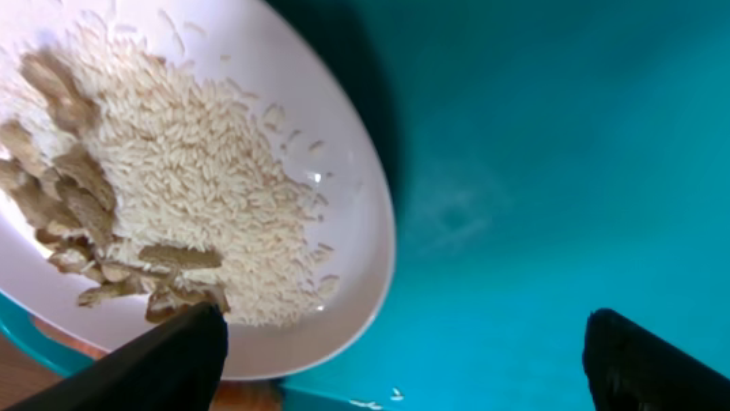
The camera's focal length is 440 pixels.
[request] Answer left or right: which side of the teal tray located at (585, 66) is the hand on in the photo?
[reply] left
[request] To steer the gripper away from the teal tray located at (585, 66), which vertical direction in the image is correct?
[reply] down
